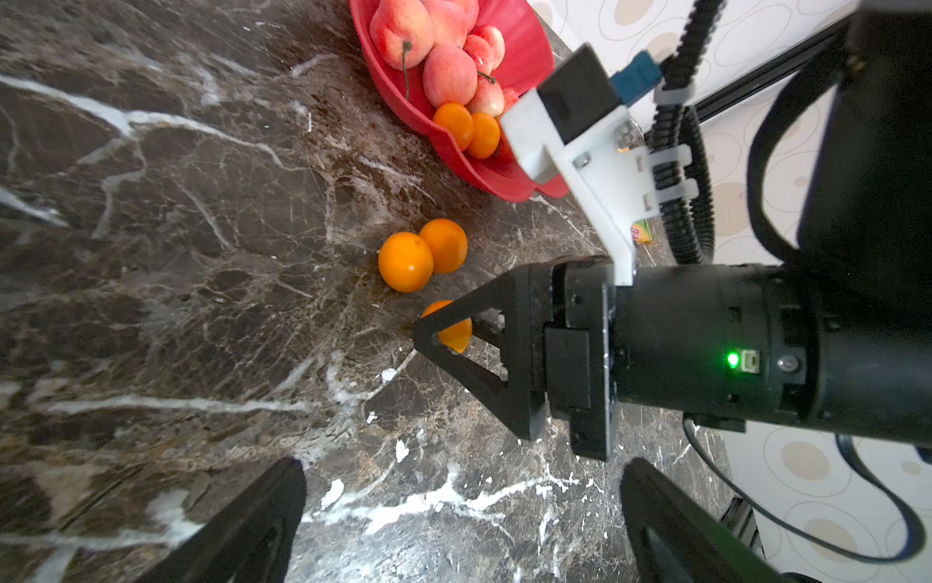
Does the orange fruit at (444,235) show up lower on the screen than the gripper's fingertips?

No.

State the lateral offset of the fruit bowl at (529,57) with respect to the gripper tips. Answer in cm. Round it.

7 cm to the right, more or less.

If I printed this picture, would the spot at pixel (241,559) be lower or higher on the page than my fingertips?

The spot at pixel (241,559) is lower in the picture.

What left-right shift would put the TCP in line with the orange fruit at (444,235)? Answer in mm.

My estimate is 10 mm to the left.

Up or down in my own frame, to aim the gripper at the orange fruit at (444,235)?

Go up.

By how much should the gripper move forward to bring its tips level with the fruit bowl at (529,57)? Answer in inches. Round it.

13 in forward.

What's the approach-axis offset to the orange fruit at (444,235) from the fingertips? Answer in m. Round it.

0.14 m more.

